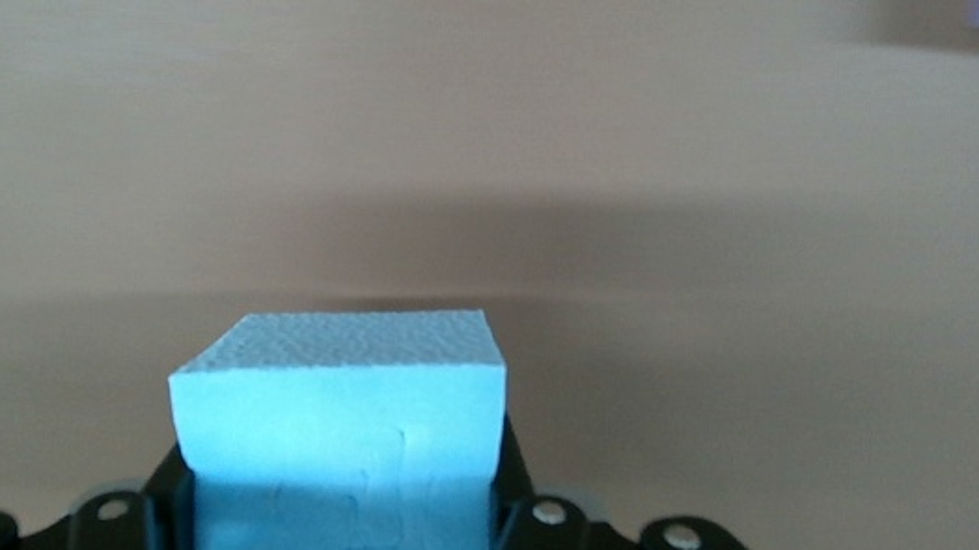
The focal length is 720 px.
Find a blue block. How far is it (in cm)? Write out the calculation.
Position in the image: (340, 431)
Endpoints: (193, 468), (495, 468)
Apparent size = 495 - 193 = 302 px
Actual size ≈ 5.4 cm
Distance = focal length × actual size / apparent size = 720 × 5.4 / 302 = 12.9 cm
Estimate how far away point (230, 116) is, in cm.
23.5
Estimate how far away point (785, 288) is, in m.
0.248
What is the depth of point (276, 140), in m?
0.236
